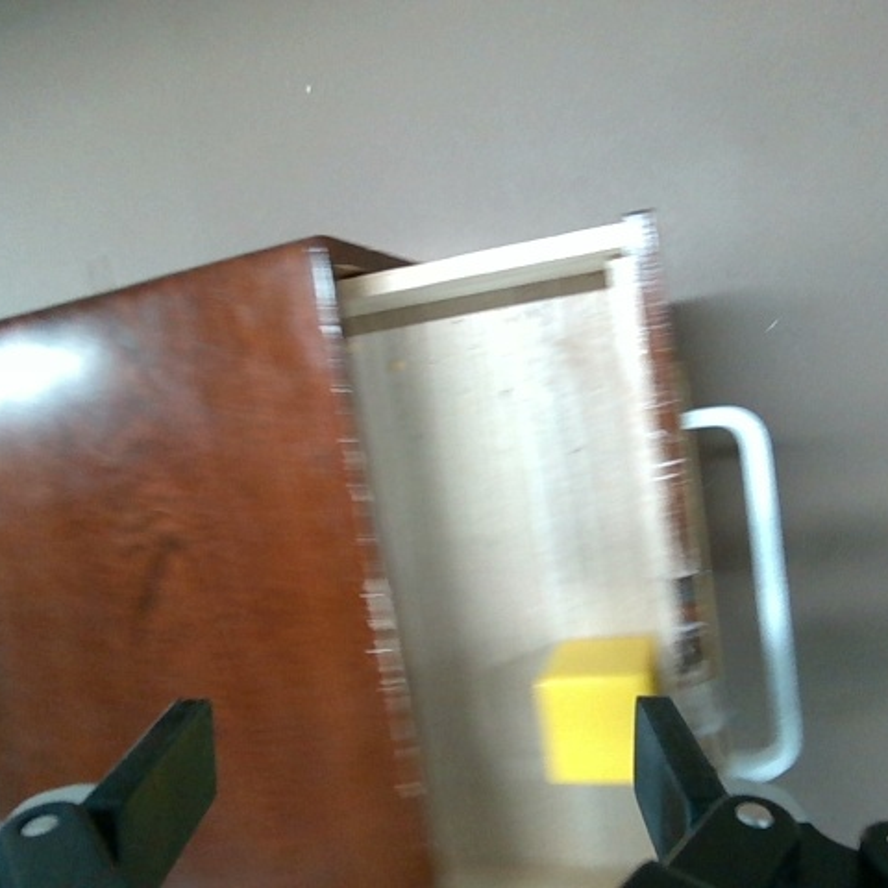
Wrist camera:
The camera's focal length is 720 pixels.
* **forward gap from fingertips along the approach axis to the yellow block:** 5.3 inches
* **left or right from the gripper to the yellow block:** Right
